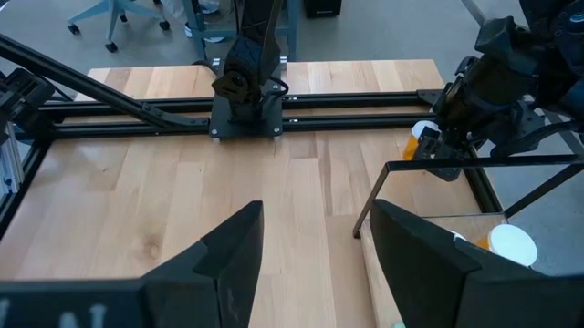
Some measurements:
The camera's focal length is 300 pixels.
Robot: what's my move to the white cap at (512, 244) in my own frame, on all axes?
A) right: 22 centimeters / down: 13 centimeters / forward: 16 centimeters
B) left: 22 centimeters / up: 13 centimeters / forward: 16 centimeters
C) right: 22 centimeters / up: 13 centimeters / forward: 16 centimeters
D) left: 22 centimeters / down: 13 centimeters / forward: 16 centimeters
A)
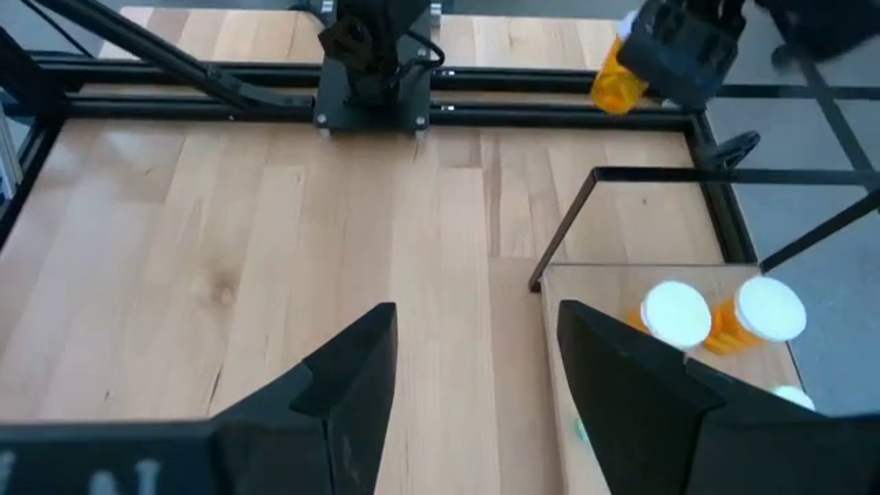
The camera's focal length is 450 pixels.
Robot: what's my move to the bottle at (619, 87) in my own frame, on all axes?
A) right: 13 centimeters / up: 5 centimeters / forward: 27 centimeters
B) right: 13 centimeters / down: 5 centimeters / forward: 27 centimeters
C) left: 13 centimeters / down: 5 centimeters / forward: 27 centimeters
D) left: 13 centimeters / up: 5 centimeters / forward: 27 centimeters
A)
